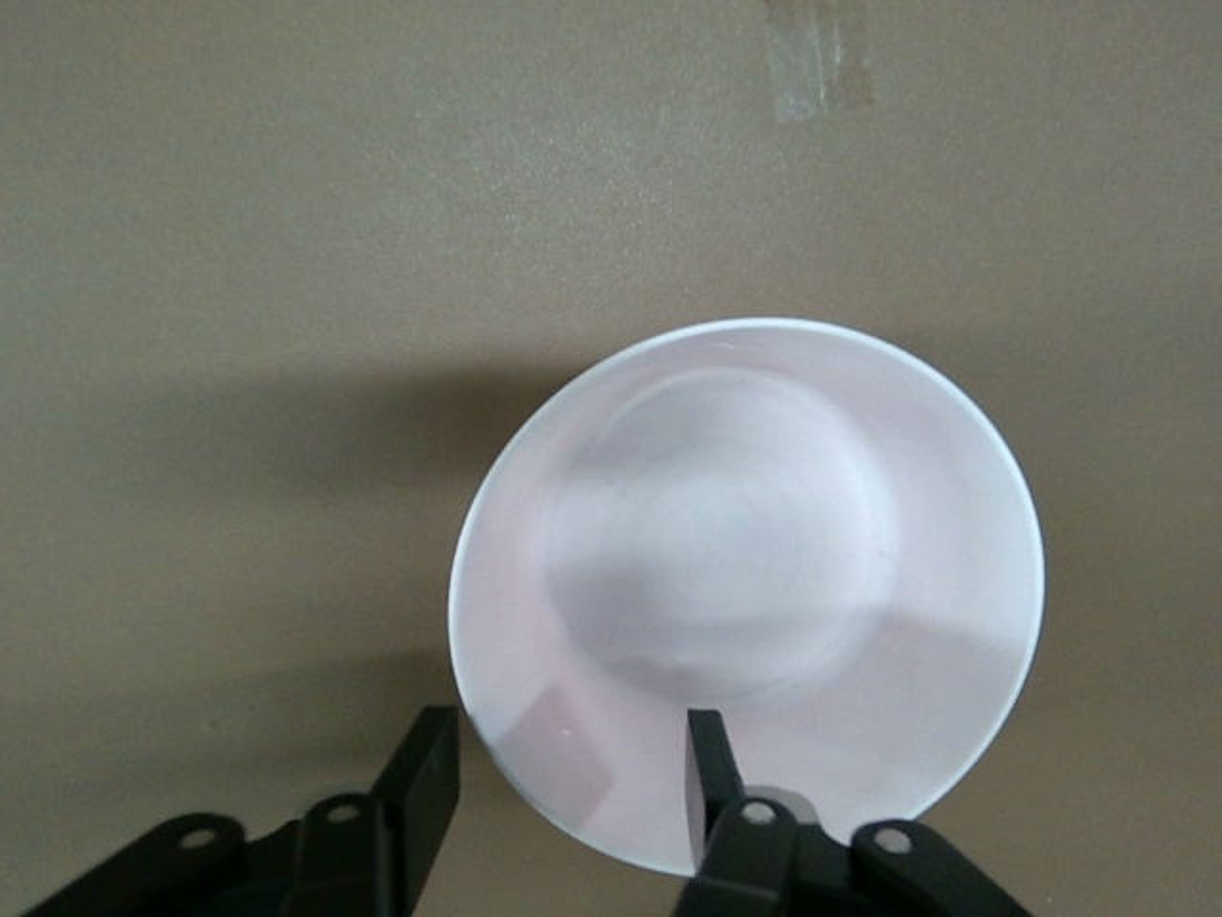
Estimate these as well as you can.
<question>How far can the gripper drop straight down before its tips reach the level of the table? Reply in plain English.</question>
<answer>The drop is 31 millimeters.</answer>
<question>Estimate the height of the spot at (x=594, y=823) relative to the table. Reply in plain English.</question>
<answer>Its height is 39 millimeters.</answer>
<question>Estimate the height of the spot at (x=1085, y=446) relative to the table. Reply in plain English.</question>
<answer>It's 0 millimeters up.</answer>
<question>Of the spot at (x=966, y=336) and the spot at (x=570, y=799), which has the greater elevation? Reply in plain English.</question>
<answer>It's the spot at (x=570, y=799).</answer>
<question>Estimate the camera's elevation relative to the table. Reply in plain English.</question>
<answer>It's 176 millimeters up.</answer>
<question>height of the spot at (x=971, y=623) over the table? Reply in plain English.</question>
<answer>Its height is 30 millimeters.</answer>
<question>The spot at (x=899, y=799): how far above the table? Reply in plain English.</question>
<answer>Its height is 38 millimeters.</answer>
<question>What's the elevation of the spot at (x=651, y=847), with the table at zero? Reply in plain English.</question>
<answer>It's 39 millimeters up.</answer>
